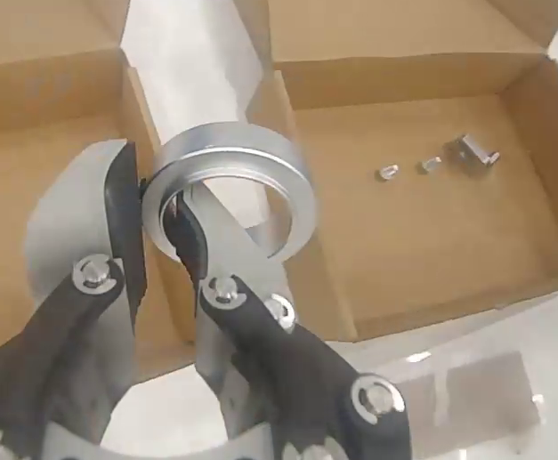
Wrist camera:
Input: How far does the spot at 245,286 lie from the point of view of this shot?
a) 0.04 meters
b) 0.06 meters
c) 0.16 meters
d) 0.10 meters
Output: d) 0.10 meters
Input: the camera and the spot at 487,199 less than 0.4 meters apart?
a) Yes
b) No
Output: b) No
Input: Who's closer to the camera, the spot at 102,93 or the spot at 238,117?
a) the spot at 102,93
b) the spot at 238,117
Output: a) the spot at 102,93
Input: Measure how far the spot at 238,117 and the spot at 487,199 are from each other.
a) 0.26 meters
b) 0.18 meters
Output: a) 0.26 meters
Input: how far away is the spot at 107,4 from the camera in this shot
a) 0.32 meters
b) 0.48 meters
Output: a) 0.32 meters
